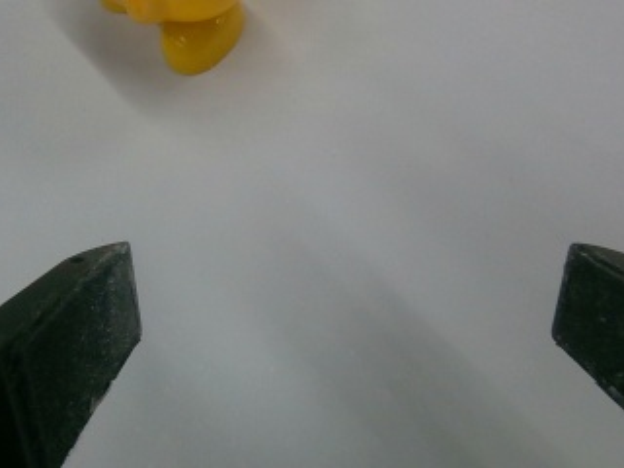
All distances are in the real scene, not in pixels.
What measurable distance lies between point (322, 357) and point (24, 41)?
0.710 feet

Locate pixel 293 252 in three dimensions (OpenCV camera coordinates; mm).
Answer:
(-7, 7, 156)

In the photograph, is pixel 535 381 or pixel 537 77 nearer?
pixel 535 381

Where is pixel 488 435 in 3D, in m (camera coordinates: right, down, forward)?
(0.054, 0.061, 0.128)

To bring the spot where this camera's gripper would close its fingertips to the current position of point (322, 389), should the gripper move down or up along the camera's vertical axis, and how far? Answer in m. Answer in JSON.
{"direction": "down", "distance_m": 0.041}

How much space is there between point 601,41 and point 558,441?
0.563 ft

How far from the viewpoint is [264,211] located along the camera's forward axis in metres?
0.163

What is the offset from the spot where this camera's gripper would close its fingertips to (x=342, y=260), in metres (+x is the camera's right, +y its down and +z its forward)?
(0.002, 0.001, 0.041)

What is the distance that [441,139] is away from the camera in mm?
173

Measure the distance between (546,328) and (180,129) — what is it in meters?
0.161

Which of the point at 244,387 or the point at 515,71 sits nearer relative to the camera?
the point at 244,387

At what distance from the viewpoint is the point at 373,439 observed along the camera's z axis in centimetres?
12.9

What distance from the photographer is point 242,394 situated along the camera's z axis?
5.38 inches

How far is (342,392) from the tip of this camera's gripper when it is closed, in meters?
0.048

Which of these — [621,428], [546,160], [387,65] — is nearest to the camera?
[621,428]

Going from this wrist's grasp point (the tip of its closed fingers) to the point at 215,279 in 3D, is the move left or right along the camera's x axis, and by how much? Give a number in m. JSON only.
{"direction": "left", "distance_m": 0.044}

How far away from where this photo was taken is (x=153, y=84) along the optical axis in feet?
0.638

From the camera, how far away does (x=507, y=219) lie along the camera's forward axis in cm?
15.6

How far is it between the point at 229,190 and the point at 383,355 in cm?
8.6

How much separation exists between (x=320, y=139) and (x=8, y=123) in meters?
0.143

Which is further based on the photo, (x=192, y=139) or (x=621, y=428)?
(x=192, y=139)

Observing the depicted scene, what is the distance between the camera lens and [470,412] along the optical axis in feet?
0.429

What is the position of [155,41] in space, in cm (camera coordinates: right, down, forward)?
(-7.7, -9.4, 20.6)

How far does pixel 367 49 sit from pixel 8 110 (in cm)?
16.8

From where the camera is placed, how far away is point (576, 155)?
0.166 metres

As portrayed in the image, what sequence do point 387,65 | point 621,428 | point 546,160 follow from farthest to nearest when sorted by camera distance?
point 387,65, point 546,160, point 621,428

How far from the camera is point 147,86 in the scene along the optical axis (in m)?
0.194
